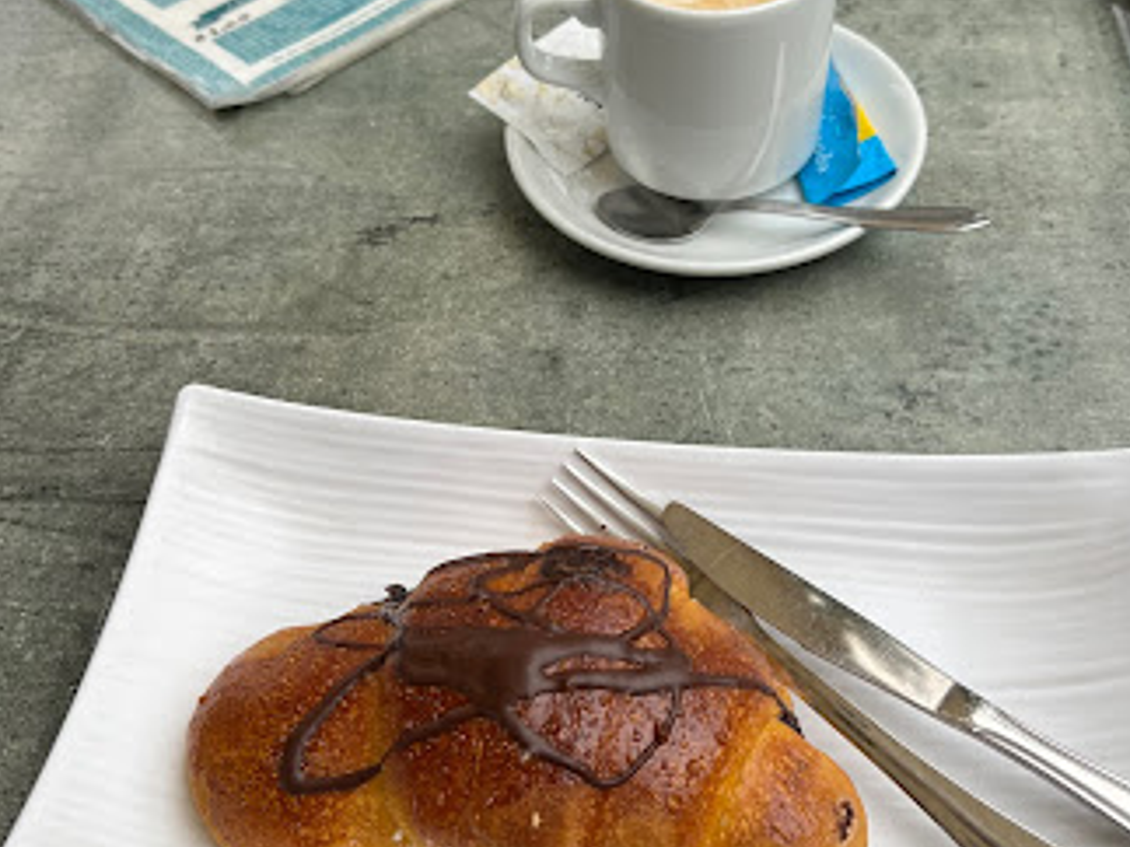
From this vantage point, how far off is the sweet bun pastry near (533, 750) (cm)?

Depth: 40.9 centimeters.

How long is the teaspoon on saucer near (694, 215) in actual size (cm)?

Roughly 12.0 centimeters at its longest.

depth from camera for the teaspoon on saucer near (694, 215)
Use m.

The teaspoon on saucer near (694, 215) sits about 0.562 meters away.

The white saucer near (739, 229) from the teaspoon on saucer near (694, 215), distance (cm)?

approx 1.5 centimeters

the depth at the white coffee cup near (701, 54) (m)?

Its depth is about 0.524 meters.

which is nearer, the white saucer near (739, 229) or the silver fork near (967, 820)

The silver fork, I think.

